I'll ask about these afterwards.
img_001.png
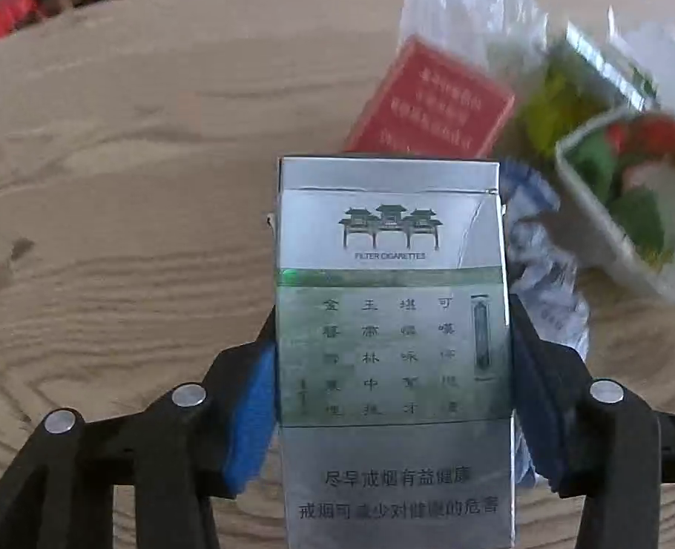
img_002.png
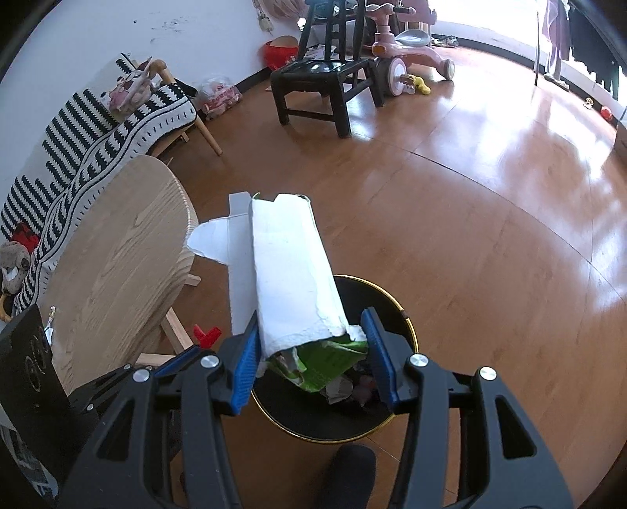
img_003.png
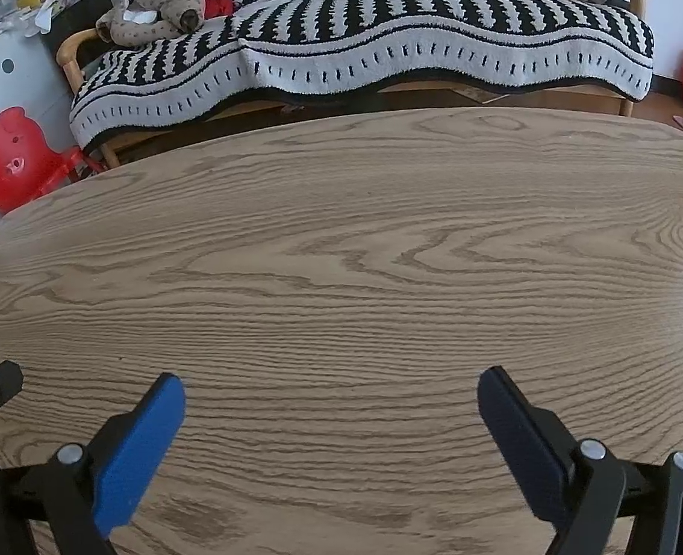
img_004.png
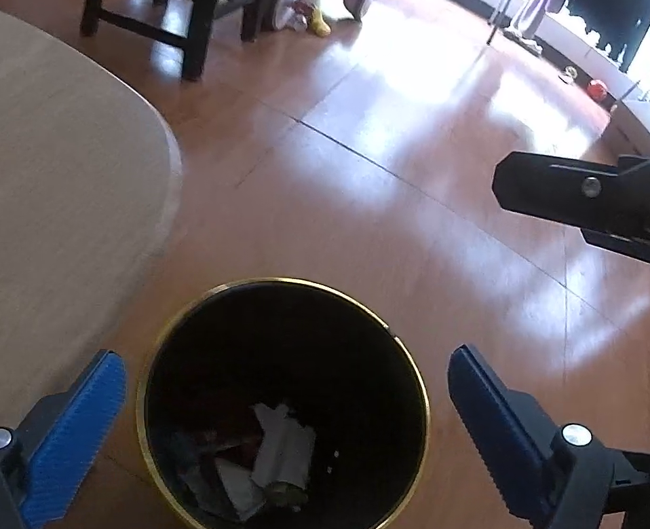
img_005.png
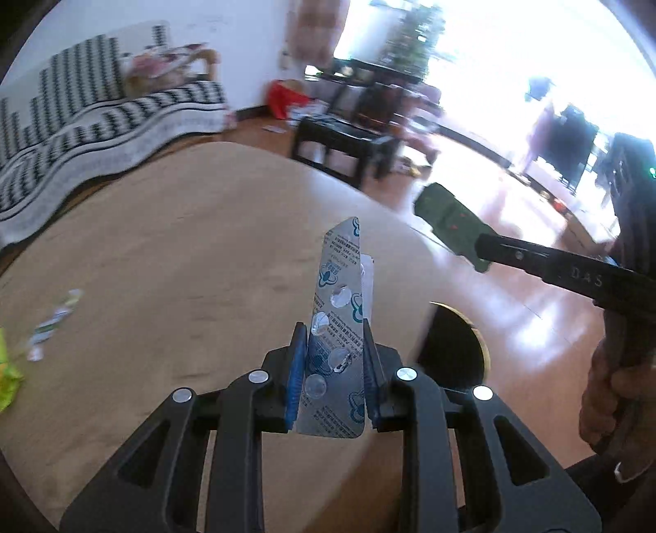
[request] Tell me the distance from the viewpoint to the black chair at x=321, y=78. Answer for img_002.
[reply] Maybe 73.7 centimeters.
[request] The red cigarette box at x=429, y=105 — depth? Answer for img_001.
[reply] 17.4 centimeters from the camera.
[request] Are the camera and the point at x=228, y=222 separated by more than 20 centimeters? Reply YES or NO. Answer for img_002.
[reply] NO
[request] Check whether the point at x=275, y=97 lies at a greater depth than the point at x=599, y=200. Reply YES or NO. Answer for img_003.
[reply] YES
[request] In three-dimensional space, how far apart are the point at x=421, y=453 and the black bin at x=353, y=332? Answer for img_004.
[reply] 13.5 centimeters
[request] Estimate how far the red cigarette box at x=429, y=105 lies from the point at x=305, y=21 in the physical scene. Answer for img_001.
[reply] About 17.3 centimeters, straight-line.
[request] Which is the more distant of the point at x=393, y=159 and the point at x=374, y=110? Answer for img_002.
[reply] The point at x=374, y=110 is further.
